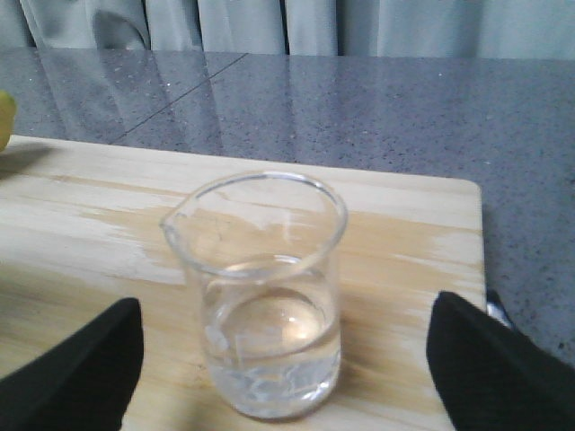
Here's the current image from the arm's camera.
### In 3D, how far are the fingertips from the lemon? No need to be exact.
About 263 millimetres straight-line.

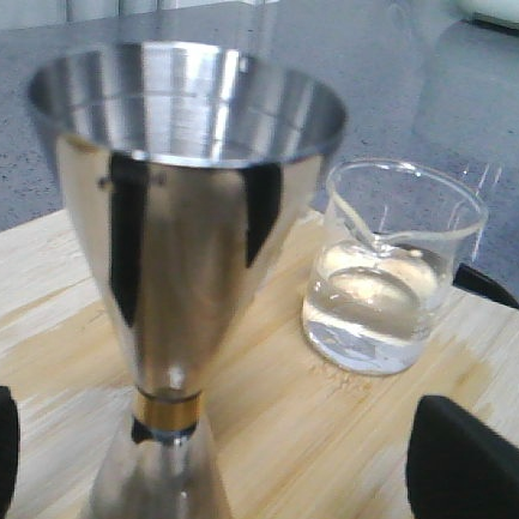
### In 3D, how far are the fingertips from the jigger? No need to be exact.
About 61 millimetres straight-line.

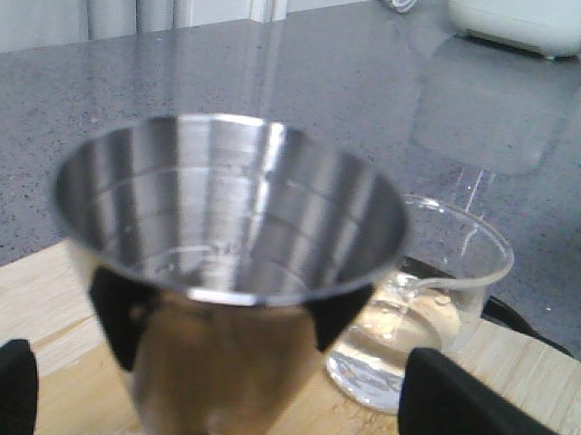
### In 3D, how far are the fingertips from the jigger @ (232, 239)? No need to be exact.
About 35 millimetres straight-line.

